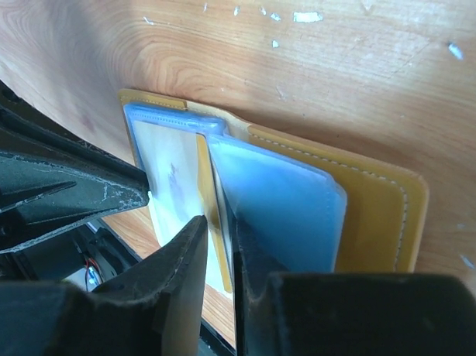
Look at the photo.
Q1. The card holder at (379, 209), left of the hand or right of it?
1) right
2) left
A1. 1

